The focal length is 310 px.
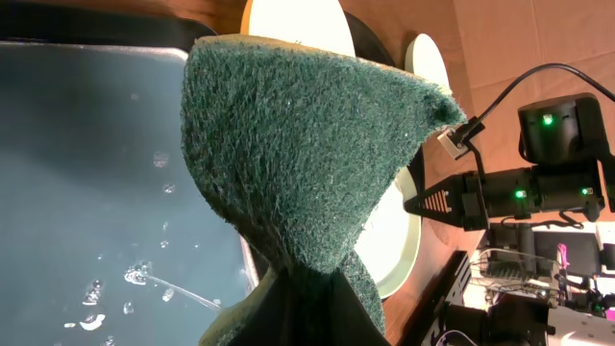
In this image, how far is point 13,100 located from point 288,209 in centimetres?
17.8

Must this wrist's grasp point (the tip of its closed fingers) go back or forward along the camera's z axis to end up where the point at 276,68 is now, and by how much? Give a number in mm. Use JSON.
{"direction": "back", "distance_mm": 20}

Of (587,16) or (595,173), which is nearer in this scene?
(595,173)

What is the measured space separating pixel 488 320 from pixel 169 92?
0.503 metres

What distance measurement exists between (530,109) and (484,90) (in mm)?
587

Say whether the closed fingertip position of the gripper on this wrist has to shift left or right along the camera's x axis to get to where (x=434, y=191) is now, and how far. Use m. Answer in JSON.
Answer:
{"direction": "right", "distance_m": 0.162}

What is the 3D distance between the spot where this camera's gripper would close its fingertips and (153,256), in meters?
0.154

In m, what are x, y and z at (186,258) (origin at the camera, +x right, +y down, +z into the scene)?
(-0.089, 0.061, 0.224)

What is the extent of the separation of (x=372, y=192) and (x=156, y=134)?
18.3 cm

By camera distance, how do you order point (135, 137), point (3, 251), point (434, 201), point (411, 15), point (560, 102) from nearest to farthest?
point (3, 251)
point (135, 137)
point (560, 102)
point (434, 201)
point (411, 15)

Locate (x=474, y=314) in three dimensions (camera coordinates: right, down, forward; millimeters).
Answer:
(248, 214, 469)

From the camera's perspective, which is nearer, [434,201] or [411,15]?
[434,201]

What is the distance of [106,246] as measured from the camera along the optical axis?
18.7 centimetres

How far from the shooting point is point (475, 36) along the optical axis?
81.9 cm

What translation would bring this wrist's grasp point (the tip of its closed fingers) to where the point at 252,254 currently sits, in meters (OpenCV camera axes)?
(-0.048, 0.035, 0.170)

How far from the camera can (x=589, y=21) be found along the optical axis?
67.9cm

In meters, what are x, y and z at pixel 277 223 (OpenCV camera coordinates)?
(-0.009, 0.013, 0.081)

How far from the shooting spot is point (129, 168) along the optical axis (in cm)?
20.1

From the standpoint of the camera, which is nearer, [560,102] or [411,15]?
[560,102]

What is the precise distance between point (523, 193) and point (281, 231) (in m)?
0.361

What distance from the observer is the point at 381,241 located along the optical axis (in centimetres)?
41.6

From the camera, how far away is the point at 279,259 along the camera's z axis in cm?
8.6

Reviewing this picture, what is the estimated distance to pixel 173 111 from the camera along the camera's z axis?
0.740 ft

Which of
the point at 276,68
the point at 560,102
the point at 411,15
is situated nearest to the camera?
the point at 276,68

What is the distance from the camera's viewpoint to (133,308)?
0.195 m

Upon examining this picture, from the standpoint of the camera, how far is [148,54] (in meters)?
0.216

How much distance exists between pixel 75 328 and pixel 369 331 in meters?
0.192
